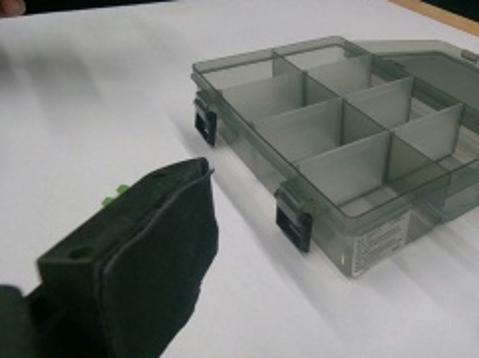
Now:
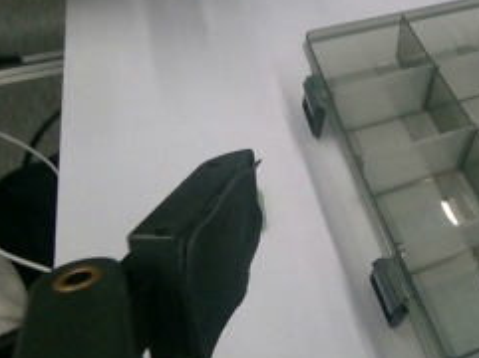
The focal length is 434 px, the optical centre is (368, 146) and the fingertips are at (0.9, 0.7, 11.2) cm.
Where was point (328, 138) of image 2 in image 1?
[222, 143]
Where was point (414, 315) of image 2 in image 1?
[319, 222]
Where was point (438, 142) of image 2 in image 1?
[315, 114]
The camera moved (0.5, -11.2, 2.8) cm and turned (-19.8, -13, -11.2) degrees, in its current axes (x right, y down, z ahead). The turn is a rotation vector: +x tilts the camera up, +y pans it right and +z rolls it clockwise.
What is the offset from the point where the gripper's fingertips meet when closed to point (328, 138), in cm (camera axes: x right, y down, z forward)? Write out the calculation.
In image 1: (222, 143)
Lens distortion: small
Without the rotation = (222, 143) rotated by (19.8, 13, 11.2) degrees = (338, -29)
Parallax in y = -29 − 138 = -167 px
Pixels from centre = -29 − 146 = -175 px
Depth = (focal length × move down − pixels from centre × move ahead) / parallax = (434 × (-11.2) − (-175) × 2.8) / (-167) = (-4860.8 − (-490)) / (-167) = -4370.8 / (-167) = 26.2 cm
Right of the camera = (x − centre x) × depth / focal length = (328 − 368) × 26.2 / 434 = -2.4 cm
Down from the camera = (y − centre y) × depth / focal length = (138 − 146) × 26.2 / 434 = -0.5 cm
Offset = (right, down, depth) − fingertips = (-2.4, -0.5, 26.2) − (0.9, 0.7, 11.2) = (-3.3, -1.2, 15.0) cm
If I closed now, would that point be between the fingertips? no
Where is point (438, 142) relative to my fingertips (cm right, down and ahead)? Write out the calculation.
In image 1: (315, 114)
Lens distortion: small
Without the rotation = (315, 114) rotated by (19.8, 13, 11.2) degrees = (438, -48)
Parallax in y = -48 − 142 = -190 px
Pixels from centre = -48 − 146 = -194 px
Depth = (focal length × move down − pixels from centre × move ahead) / parallax = (434 × (-11.2) − (-194) × 2.8) / (-190) = (-4860.8 − (-543.2)) / (-190) = -4317.6 / (-190) = 22.7 cm
Right of the camera = (x − centre x) × depth / focal length = (438 − 368) × 22.7 / 434 = 3.7 cm
Down from the camera = (y − centre y) × depth / focal length = (142 − 146) × 22.7 / 434 = -0.2 cm
Offset = (right, down, depth) − fingertips = (3.7, -0.2, 22.7) − (0.9, 0.7, 11.2) = (2.8, -0.9, 11.5) cm
If I closed now, would that point be between the fingertips? no
